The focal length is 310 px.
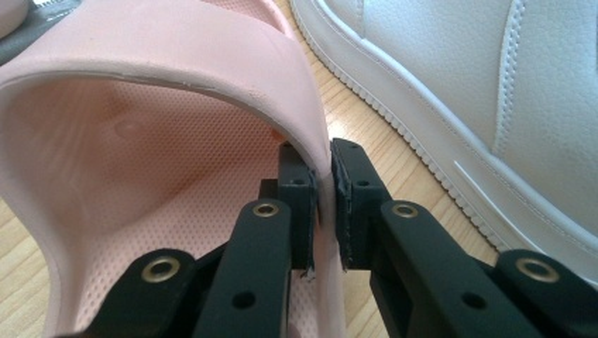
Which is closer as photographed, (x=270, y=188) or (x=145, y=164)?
(x=270, y=188)

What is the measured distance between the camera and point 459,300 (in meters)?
0.049

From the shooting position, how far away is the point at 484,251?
0.142 metres

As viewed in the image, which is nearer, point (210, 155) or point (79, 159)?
point (79, 159)

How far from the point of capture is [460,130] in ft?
0.421

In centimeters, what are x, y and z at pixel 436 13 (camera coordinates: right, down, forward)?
(5.6, -6.3, 12.3)

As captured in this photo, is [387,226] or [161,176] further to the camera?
[161,176]

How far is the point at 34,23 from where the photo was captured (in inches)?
6.44

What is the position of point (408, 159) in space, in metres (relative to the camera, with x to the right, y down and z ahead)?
(0.058, -0.005, 0.161)

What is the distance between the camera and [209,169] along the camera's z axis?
11.6 cm

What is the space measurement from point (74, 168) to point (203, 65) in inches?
2.23

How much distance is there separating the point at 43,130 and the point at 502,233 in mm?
167

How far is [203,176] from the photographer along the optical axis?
0.113 metres

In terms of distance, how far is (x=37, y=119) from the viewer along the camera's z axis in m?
0.073

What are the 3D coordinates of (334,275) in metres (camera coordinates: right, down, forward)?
(0.011, 0.033, 0.094)

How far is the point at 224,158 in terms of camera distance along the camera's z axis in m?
0.120

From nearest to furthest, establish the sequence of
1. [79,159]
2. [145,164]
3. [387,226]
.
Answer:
1. [387,226]
2. [79,159]
3. [145,164]

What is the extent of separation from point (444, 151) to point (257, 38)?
0.327 feet

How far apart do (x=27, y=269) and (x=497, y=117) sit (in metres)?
0.187

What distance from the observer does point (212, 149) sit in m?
0.122

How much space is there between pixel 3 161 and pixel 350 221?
8.0cm

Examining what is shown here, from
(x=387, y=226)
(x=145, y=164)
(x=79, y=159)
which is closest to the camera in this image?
(x=387, y=226)
